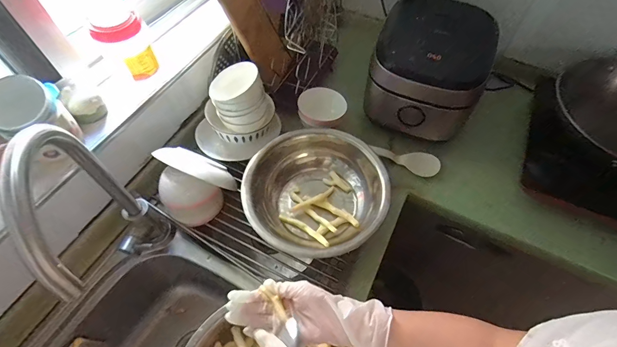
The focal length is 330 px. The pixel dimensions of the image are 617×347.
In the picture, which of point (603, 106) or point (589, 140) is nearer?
point (589, 140)

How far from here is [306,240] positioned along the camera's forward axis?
66.7cm

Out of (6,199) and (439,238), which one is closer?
(6,199)

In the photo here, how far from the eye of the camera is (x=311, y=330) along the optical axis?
0.431 meters

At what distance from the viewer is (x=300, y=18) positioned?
0.659 metres

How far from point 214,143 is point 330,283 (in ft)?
1.350

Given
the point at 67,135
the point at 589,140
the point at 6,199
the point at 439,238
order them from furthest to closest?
the point at 439,238, the point at 589,140, the point at 67,135, the point at 6,199

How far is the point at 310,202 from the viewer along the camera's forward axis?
2.294 feet

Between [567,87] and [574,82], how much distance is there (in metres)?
0.028

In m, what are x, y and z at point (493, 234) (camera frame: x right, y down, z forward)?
(0.416, 0.137, 0.711)

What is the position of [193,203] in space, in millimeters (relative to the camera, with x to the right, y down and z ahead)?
(-230, 60, 676)

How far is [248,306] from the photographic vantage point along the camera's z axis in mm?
450

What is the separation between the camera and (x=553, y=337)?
0.975 ft

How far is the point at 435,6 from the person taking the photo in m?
0.781

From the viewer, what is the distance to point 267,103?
759 millimetres

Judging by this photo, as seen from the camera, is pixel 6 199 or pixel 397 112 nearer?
pixel 6 199

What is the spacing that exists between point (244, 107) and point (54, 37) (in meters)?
0.338

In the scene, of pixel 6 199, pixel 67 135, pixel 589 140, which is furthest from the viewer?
pixel 589 140

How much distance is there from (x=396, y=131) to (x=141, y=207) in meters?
0.563

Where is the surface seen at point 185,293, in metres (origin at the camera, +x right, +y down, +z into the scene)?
(-0.296, 0.293, 0.815)

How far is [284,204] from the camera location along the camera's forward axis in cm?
73.0

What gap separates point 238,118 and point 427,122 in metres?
0.417

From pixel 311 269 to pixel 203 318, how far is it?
0.357 m
